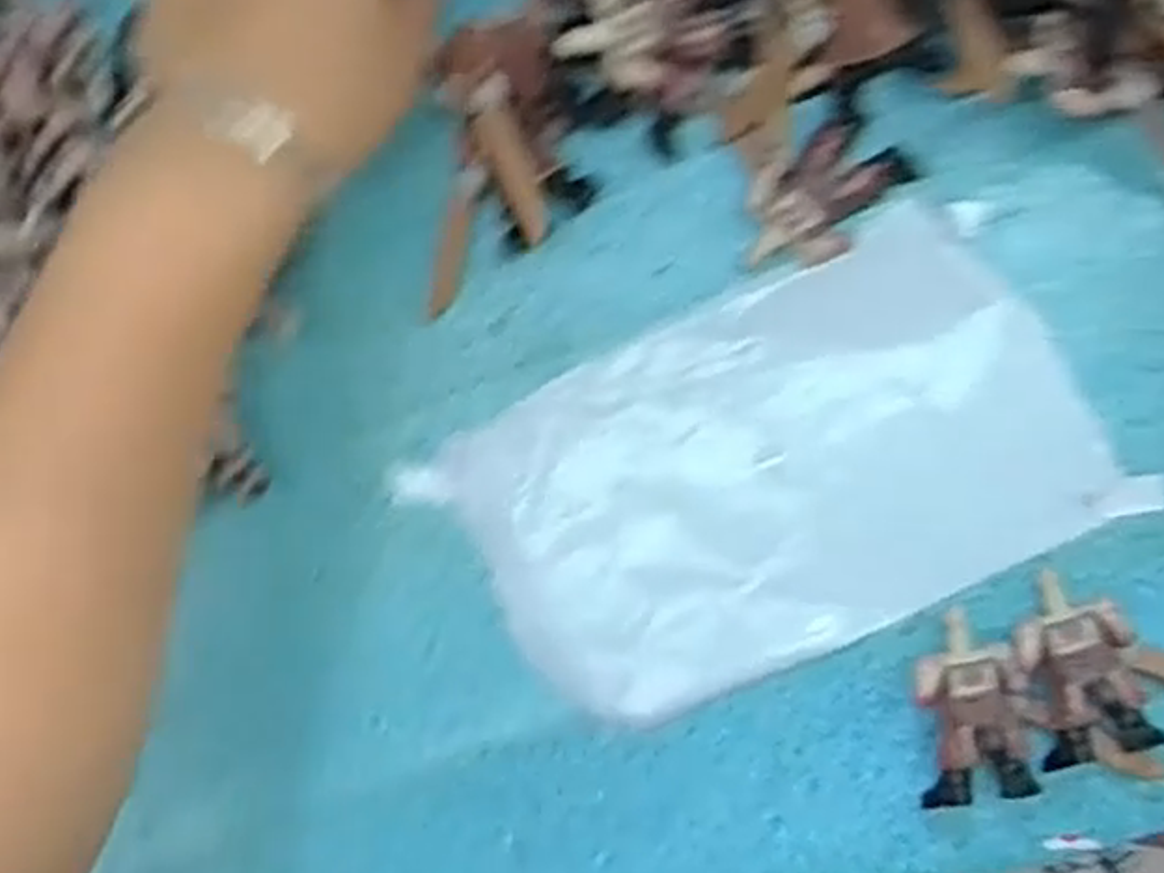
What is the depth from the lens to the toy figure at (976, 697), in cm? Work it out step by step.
Edge pixels: (946, 613), (975, 799)
True size across the view: about 6.0 cm
Size in the image = sqrt((975 - 946)^2 + (799 - 613)^2) = 188 px
Focal length: about 1320 px
Depth = focal length * true size / size in the image = 1320 * 6.0 / 188 = 42.1 cm
